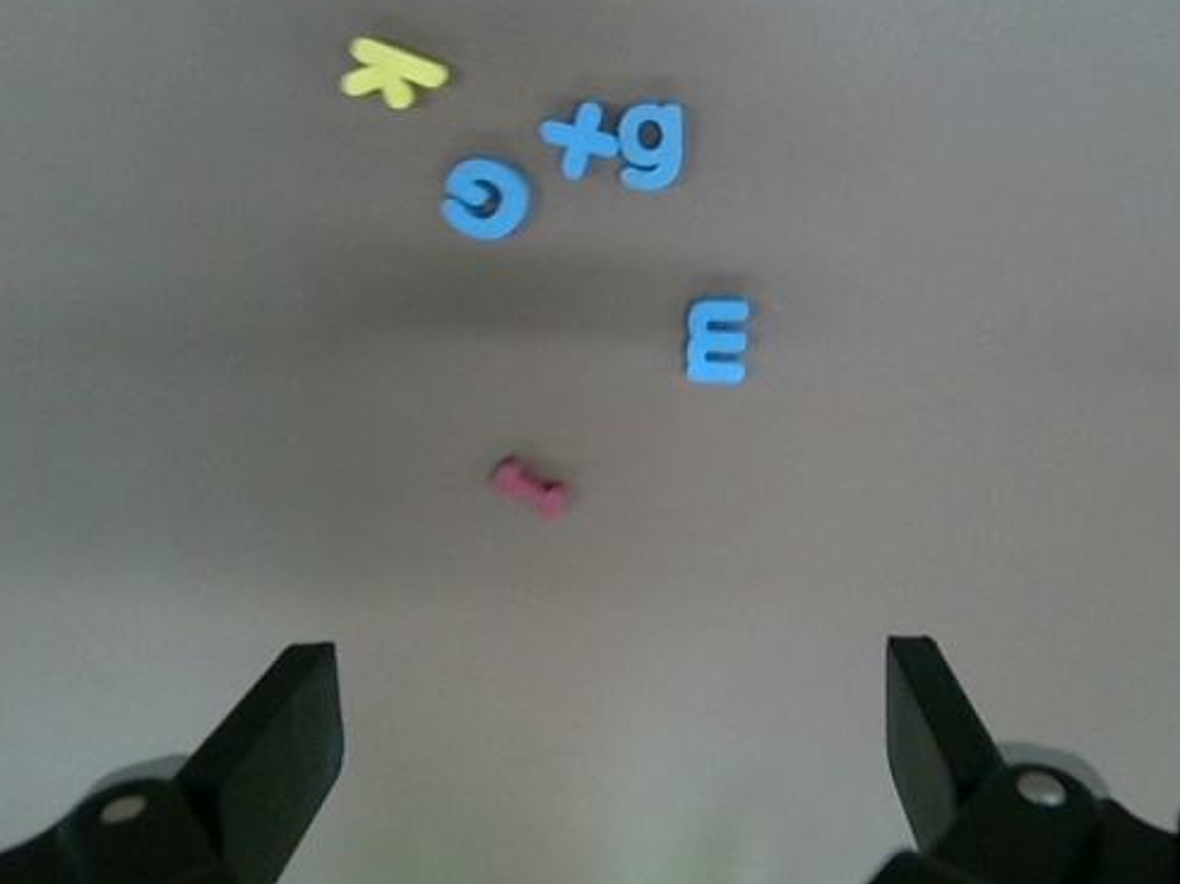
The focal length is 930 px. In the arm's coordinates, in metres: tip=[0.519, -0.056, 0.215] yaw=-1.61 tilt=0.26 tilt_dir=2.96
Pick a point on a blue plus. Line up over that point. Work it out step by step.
Blue plus: at (580, 135)
Spot straight below the gripper: (661, 259)
Error right in the picture: about -0.029 m
Error up in the picture: about 0.052 m
Picture right, in the arm's axes = (cos(yaw), sin(yaw)) = (cos(-1.61), sin(-1.61)) = (-0.039, -0.999)
Picture up, in the arm's axes = (-sin(yaw), cos(yaw)) = (0.999, -0.039)
Move = error right * picture right + error up * picture up = -0.029 * (-0.039, -0.999) + 0.052 * (0.999, -0.039) = (0.053, 0.027) m
Goal = tip + move = (0.519, -0.056) + (0.053, 0.027) = (0.572, -0.029) m
Length of the move = sqrt(0.053^2 + 0.027^2) = 0.059 m
Lined up before moving (within 0.02 m)? 0.059 >= 0.02, so no
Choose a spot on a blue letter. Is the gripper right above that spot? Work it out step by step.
Blue letter: at (489, 188)
Spot straight below the gripper: (661, 259)
Error right in the picture: about -0.066 m
Error up in the picture: about 0.030 m
Picture right, in the arm's axes = (cos(yaw), sin(yaw)) = (cos(-1.61), sin(-1.61)) = (-0.039, -0.999)
Picture up, in the arm's axes = (-sin(yaw), cos(yaw)) = (0.999, -0.039)
Move = error right * picture right + error up * picture up = -0.066 * (-0.039, -0.999) + 0.030 * (0.999, -0.039) = (0.033, 0.065) m
Goal = tip + move = (0.519, -0.056) + (0.033, 0.065) = (0.552, 0.009) m
Length of the move = sqrt(0.033^2 + 0.065^2) = 0.073 m
Lined up (within 0.02 m)? 0.073 >= 0.02, so no
